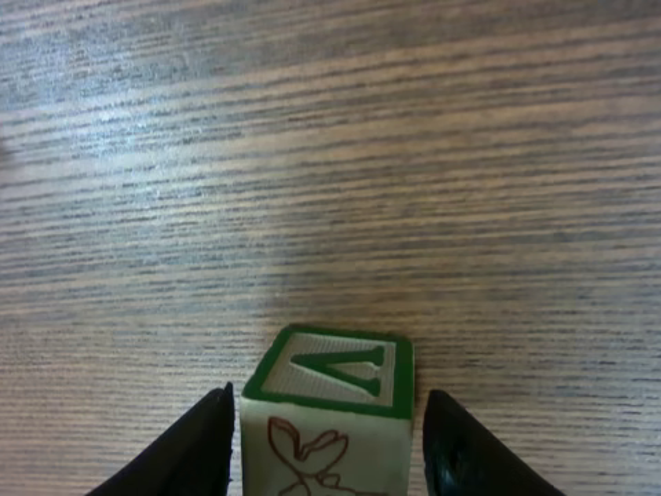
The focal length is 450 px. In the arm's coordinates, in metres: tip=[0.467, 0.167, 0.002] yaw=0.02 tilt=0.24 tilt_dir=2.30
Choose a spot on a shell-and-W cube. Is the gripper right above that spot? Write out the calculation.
Shell-and-W cube: at (328, 390)
Spot straight below the gripper: (328, 410)
Offset right in the image ≈ 0.001 m
Offset up in the image ≈ 0.012 m
Image right, in the arm's axes = (cos(yaw), sin(yaw)) = (cos(0.02), sin(0.02)) = (1.000, 0.020)
Image up, in the arm's axes = (-sin(yaw), cos(yaw)) = (-0.020, 1.000)
Move = offset right * image right + offset up * image up = 0.001 * (1.000, 0.020) + 0.012 * (-0.020, 1.000) = (0.001, 0.012) m
Goal = tip + move = (0.467, 0.167) + (0.001, 0.012) = (0.468, 0.179) m
Distance to move = sqrt(0.001^2 + 0.012^2) = 0.012 m
Lined up (within 0.02 m)? 0.012 < 0.02, so yes
